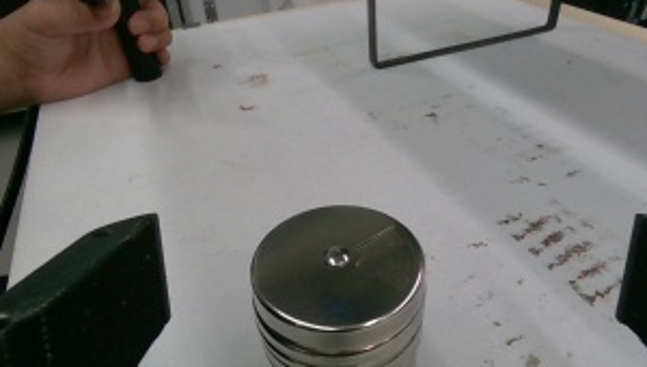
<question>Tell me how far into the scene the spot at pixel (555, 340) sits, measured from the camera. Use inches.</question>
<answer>6.8 inches</answer>
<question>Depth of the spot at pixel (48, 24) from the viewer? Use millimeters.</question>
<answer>348 millimeters</answer>
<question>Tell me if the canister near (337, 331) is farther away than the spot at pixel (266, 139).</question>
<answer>No</answer>
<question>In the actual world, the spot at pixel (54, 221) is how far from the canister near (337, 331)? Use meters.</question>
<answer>0.227 meters</answer>
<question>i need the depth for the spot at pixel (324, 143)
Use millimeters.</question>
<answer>308 millimeters</answer>
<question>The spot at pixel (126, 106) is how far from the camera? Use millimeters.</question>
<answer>379 millimeters</answer>
